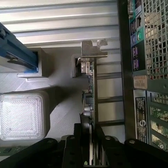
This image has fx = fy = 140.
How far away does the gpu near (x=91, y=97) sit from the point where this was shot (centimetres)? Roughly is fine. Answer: 15 cm
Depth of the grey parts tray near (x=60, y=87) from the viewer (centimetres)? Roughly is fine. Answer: 22 cm
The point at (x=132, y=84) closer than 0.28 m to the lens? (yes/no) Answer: yes
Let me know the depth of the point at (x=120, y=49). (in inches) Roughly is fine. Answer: 9 in
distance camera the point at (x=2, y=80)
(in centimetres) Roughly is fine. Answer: 21 cm
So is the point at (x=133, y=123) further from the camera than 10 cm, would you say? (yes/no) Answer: yes
